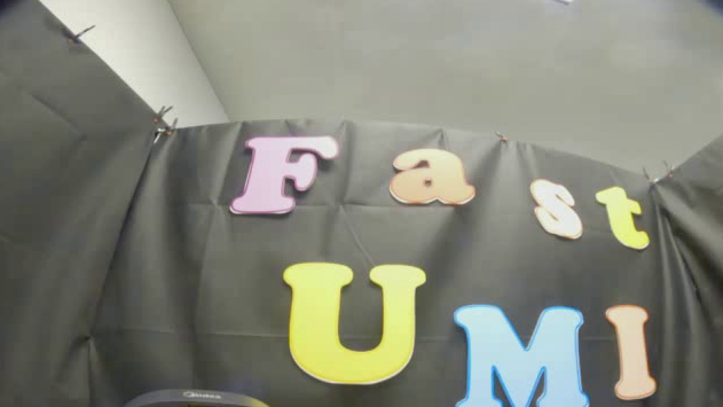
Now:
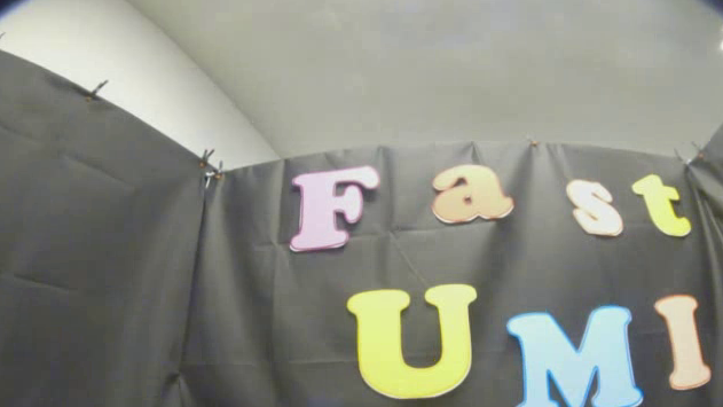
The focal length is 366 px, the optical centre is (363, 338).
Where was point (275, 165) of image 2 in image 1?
[231, 126]
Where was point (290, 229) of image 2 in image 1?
[233, 191]
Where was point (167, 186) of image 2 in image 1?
[115, 135]
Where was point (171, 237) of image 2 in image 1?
[107, 187]
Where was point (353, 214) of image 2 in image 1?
[304, 182]
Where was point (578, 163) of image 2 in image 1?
[545, 164]
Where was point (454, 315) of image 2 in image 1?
[399, 298]
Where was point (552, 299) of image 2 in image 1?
[504, 294]
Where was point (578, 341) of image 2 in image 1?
[527, 339]
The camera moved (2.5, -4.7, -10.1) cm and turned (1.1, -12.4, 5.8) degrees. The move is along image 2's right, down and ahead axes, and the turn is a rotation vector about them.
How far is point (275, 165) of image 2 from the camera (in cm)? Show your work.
Same point in image 1: (231, 126)
Lens distortion: too large to triangulate
Depth ~ 133.8 cm
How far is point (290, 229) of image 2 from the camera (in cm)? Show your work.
Same point in image 1: (233, 191)
Lens distortion: too large to triangulate
Depth ~ 121.6 cm
